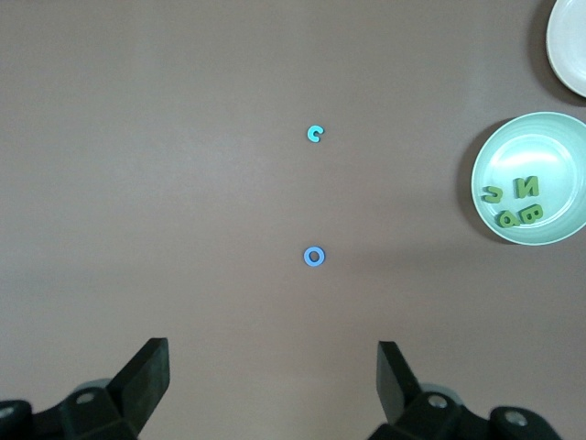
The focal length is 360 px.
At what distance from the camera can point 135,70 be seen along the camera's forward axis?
0.56 meters

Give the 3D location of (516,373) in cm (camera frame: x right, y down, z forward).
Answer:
(37.2, 25.2, 59.2)

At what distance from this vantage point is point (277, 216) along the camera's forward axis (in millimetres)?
582

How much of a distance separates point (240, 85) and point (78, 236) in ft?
1.24

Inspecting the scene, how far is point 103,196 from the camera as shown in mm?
595

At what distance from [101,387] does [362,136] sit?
0.51 meters

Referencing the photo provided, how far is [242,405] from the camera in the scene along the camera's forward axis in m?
0.63

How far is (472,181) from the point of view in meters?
0.53

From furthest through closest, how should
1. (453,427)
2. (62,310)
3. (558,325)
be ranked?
(62,310) > (558,325) > (453,427)

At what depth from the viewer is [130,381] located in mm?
115

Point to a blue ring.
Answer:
(315, 257)

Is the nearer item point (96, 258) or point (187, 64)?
point (187, 64)

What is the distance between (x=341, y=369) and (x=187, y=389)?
27.7 cm

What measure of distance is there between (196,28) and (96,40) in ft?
0.54

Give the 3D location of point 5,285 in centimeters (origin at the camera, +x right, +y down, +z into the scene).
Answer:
(-51.6, 11.0, 62.6)

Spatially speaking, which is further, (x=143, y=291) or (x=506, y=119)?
(x=143, y=291)

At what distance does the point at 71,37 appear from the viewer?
0.56 metres

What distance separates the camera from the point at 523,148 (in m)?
0.54
